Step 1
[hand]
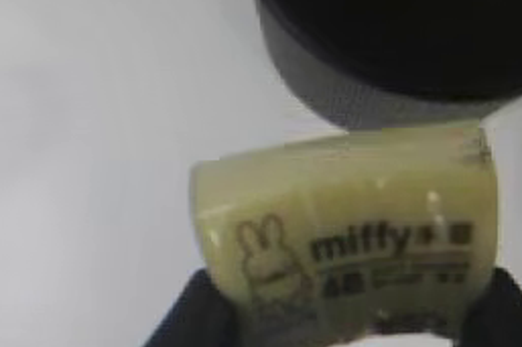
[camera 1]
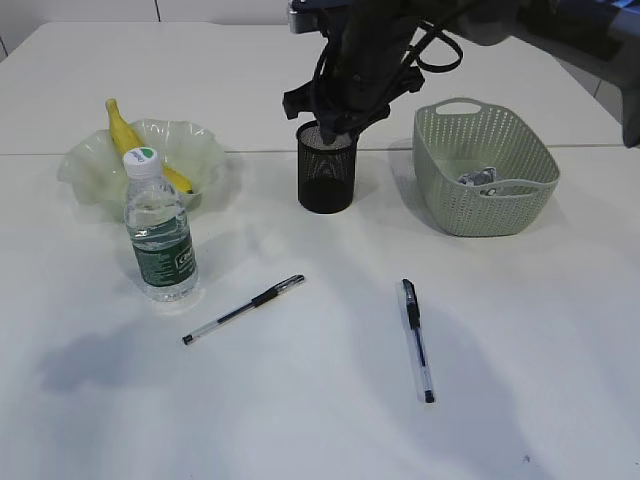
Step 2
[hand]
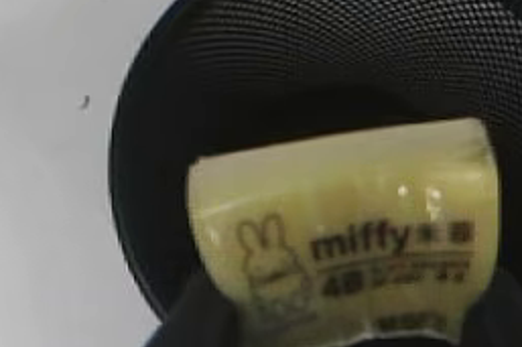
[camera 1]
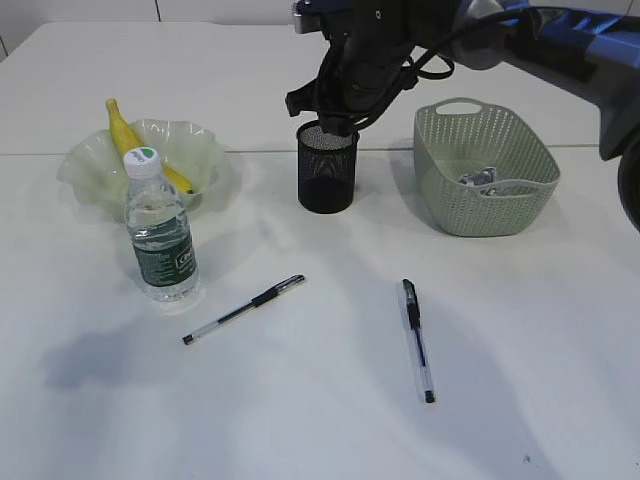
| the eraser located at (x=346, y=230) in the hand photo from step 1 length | 3 centimeters. |
